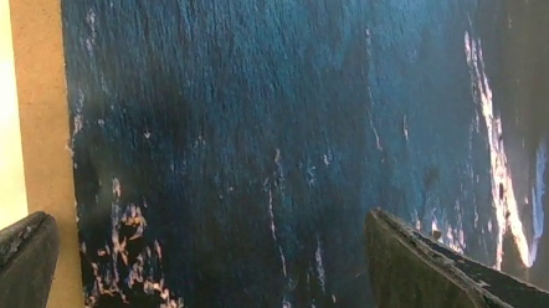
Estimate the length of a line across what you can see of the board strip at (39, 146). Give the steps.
Physical span ≈ 1.4 cm
Edge pixels: (21, 148), (70, 144)
Span in the image = √((70 − 21)² + (148 − 144)²) = 49 px
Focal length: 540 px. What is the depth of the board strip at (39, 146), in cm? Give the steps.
Depth = focal length × physical span ÷ span in the image = 540 × 1.4 ÷ 49 = 15.4 cm
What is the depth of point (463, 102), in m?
0.187
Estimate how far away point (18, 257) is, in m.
0.120
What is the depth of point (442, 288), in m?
0.098
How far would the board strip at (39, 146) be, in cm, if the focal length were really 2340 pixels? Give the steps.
Depth = focal length × physical span ÷ span in the image = 2340 × 1.4 ÷ 49 = 66.9 cm
